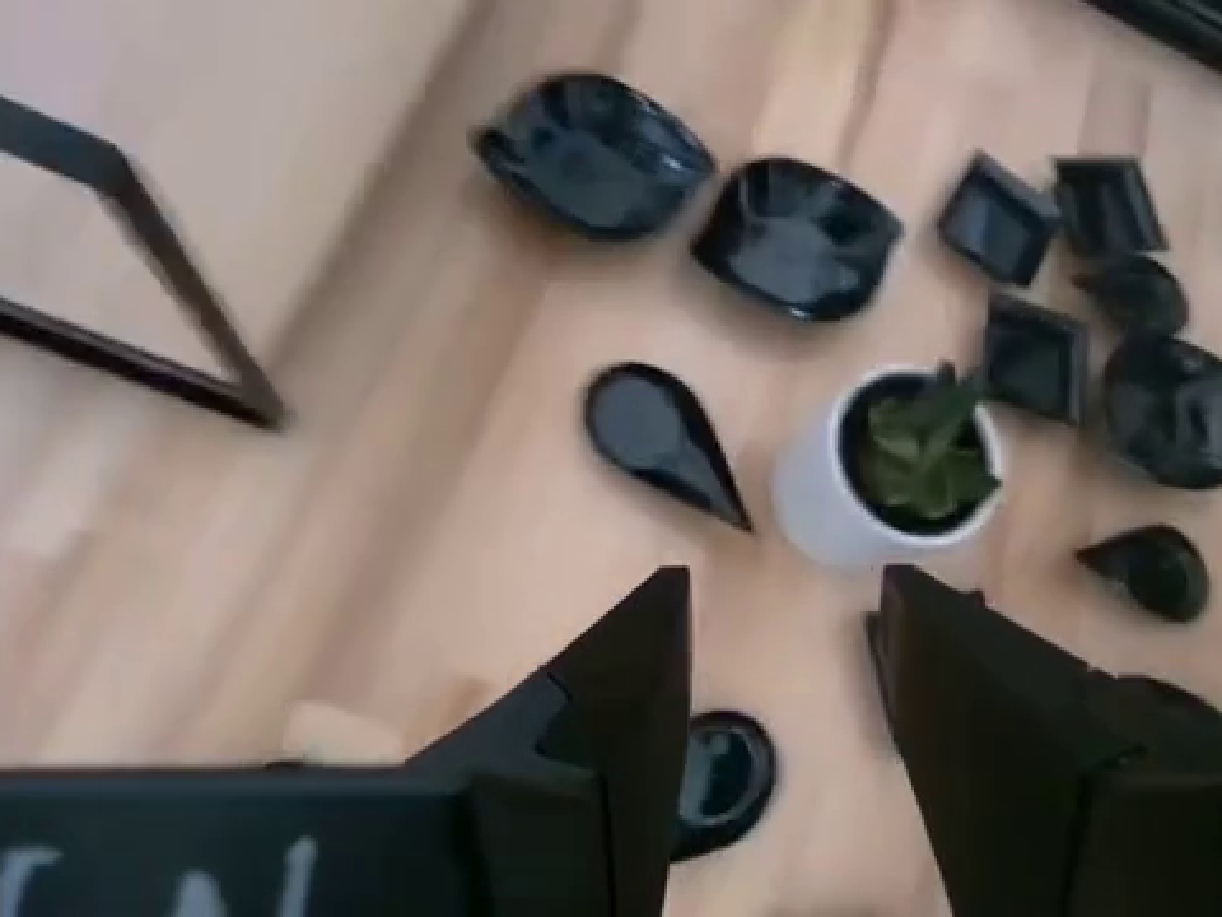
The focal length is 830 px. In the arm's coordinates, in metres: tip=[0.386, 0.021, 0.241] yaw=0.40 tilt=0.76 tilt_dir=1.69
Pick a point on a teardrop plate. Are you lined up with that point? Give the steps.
Teardrop plate: at (665, 439)
Where the gripper would land, going straight down: (591, 730)
Offset right in the image ≈ 0.023 m
Offset up in the image ≈ 0.121 m
Image right, in the arm's axes = (cos(yaw), sin(yaw)) = (cos(0.40), sin(0.40)) = (0.921, 0.389)
Image up, in the arm's axes = (-sin(yaw), cos(yaw)) = (-0.389, 0.921)
Move = offset right × image right + offset up × image up = 0.023 × (0.921, 0.389) + 0.121 × (-0.389, 0.921) = (-0.026, 0.120) m
New position = tip + move = (0.386, 0.021) + (-0.026, 0.120) = (0.360, 0.141) m
Distance to move = √((-0.026)² + 0.120²) = 0.123 m
Lined up (within 0.02 m)? 0.123 ≥ 0.02, so no
